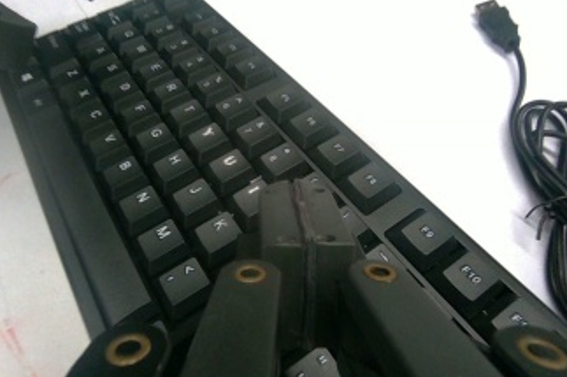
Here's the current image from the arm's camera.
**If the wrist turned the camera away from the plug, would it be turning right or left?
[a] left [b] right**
[a] left

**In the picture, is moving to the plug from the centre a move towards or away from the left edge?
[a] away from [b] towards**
[a] away from

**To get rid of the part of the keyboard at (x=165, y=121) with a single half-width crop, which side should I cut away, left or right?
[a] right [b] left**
[b] left

